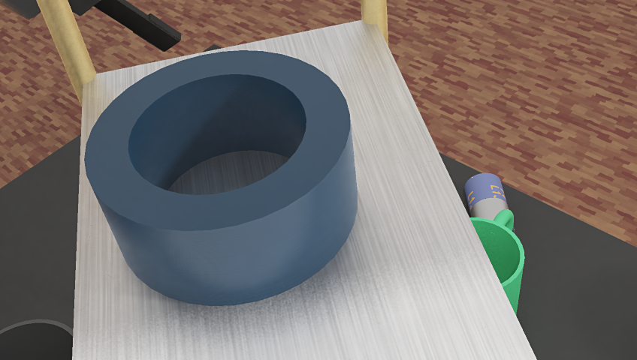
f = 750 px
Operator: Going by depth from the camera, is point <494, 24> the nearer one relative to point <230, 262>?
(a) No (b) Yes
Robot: a
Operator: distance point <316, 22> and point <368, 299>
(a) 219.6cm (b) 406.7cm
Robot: a
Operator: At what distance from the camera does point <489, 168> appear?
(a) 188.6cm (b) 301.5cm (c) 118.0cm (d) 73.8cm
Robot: a
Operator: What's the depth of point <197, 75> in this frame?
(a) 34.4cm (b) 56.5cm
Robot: a
